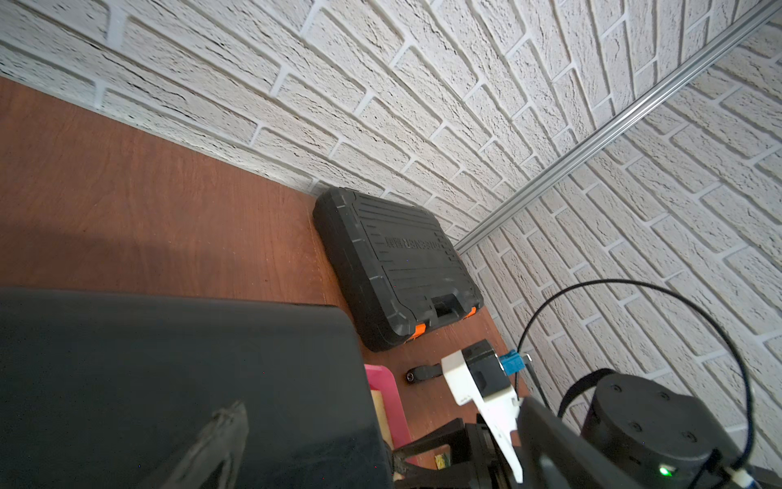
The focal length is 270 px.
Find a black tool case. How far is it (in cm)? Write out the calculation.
Pixel: (411, 291)
Endpoints: (371, 196), (427, 331)
Size in the image = √((427 − 371)² + (331 − 196)²) = 146 px
Physical size ≈ 25.9 cm
Depth = focal length × physical size ÷ size in the image = 270 × 25.9 ÷ 146 = 47.9 cm
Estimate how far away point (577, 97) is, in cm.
61.4
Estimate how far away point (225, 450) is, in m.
0.08
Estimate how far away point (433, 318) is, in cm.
45.7
